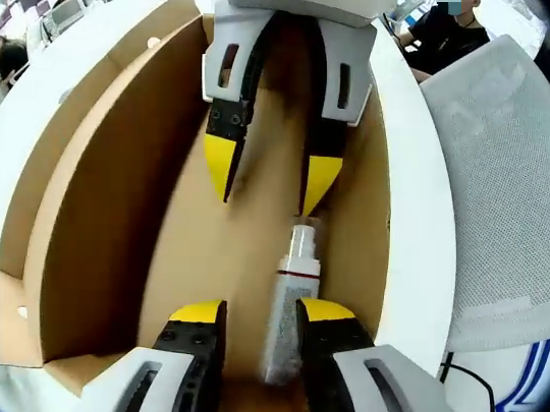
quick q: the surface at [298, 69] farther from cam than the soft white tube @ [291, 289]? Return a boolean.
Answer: True
